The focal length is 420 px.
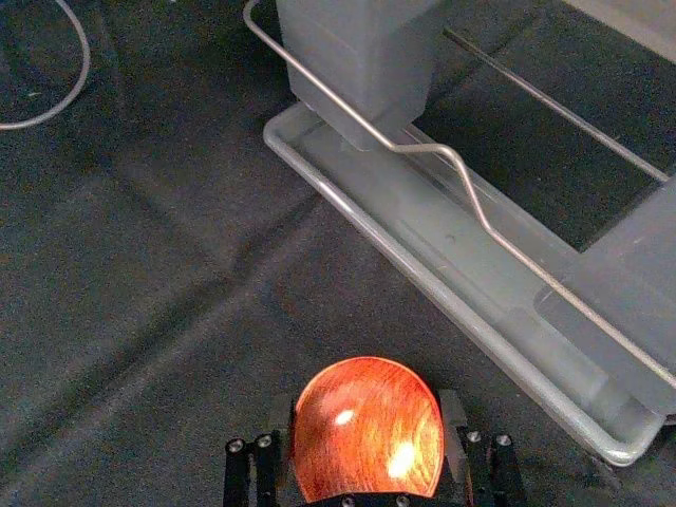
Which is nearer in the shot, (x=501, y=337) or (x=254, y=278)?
(x=501, y=337)

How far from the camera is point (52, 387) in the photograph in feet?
0.67

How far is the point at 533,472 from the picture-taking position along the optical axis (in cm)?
18.3

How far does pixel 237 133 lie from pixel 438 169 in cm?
12.8

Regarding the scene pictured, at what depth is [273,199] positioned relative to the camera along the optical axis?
24.5 centimetres

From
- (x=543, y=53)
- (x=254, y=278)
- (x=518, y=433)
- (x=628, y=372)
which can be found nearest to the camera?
(x=628, y=372)

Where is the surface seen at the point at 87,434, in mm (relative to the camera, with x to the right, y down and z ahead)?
(-119, 86, 196)

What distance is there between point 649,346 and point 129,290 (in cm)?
23.1

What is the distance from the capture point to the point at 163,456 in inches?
7.51

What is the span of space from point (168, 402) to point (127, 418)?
20 millimetres

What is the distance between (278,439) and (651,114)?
0.976 feet

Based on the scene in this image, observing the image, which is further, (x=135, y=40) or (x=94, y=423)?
(x=135, y=40)

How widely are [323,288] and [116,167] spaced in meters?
0.15

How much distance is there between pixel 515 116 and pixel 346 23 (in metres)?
0.17

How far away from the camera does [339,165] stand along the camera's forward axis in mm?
243

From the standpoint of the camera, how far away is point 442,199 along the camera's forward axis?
9.13 inches

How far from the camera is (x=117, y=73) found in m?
0.29

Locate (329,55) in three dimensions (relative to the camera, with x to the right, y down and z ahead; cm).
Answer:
(-0.3, -8.0, 16.7)

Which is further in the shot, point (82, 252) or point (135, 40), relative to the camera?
point (135, 40)

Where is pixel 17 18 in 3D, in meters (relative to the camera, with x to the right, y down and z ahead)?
(-0.240, -0.177, 0.310)

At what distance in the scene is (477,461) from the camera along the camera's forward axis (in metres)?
0.12

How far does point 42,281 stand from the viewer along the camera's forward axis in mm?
228

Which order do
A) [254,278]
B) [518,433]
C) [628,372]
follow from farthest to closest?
[254,278], [518,433], [628,372]
